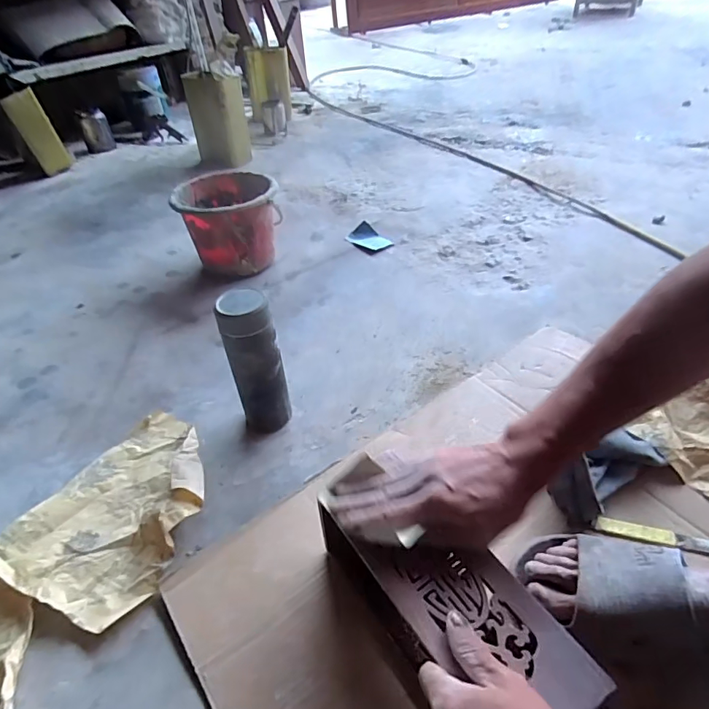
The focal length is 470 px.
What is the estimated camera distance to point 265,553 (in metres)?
0.54

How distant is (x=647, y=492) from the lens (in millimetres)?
573

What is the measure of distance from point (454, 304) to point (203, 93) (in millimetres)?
1028

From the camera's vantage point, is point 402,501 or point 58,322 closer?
point 402,501

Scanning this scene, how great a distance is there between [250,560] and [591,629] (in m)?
0.35

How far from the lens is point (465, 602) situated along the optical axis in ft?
1.25

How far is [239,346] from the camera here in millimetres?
590

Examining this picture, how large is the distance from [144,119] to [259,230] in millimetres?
1140

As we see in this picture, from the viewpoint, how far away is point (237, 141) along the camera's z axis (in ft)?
4.97

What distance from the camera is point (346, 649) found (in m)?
0.46

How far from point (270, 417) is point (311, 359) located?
6.26 inches

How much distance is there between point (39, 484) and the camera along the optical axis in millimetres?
642

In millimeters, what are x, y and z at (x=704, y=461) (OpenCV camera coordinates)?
(432, 132, 583)

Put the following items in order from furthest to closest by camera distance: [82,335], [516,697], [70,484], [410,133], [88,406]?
[410,133] → [82,335] → [88,406] → [70,484] → [516,697]

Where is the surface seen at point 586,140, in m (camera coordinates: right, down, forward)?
(0.763, -0.705, 1.555)

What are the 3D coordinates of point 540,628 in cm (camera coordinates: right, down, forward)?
(14.3, 21.1, 36.4)

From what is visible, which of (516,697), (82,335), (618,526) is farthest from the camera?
(82,335)

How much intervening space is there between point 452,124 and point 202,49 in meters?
1.06

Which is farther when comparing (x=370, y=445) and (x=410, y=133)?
(x=410, y=133)

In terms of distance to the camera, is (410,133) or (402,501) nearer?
(402,501)

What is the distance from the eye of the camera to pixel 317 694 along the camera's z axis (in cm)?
44.1

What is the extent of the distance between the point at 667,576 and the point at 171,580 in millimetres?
495

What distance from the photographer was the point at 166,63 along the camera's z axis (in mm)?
1882
